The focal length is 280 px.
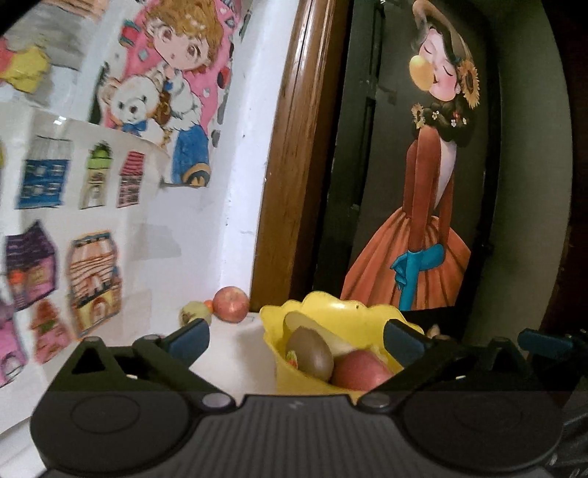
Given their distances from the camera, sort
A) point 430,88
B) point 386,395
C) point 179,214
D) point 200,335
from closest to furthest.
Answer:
point 386,395 < point 200,335 < point 179,214 < point 430,88

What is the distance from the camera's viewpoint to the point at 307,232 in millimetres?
618

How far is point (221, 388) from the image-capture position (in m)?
0.310

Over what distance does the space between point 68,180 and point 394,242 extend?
0.816 meters

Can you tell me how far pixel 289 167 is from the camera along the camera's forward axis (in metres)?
0.485

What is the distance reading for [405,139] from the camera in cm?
73.2

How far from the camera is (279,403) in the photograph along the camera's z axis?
2.38 inches

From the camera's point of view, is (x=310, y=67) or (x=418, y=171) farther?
(x=418, y=171)

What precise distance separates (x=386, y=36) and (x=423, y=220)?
2.080ft

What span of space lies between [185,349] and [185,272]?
1.092ft

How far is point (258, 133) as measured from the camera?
0.487 meters

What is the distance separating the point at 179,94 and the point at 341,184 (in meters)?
0.500

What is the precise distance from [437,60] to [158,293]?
109.5 cm

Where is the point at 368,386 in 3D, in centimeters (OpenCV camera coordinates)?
(6.7, 12.0, 22.6)

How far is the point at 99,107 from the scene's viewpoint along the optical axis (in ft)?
0.592

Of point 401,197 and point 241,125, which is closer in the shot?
point 241,125

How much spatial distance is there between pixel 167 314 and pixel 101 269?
0.536 feet

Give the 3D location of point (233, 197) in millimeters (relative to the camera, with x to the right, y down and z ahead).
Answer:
(-122, -114, 516)

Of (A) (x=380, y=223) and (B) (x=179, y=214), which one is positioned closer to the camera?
(B) (x=179, y=214)

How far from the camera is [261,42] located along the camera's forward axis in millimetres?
434

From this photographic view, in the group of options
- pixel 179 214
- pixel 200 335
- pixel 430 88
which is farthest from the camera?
pixel 430 88

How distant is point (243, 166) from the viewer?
1.648ft

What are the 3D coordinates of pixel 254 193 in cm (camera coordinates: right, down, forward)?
(-7.9, -11.9, 51.1)
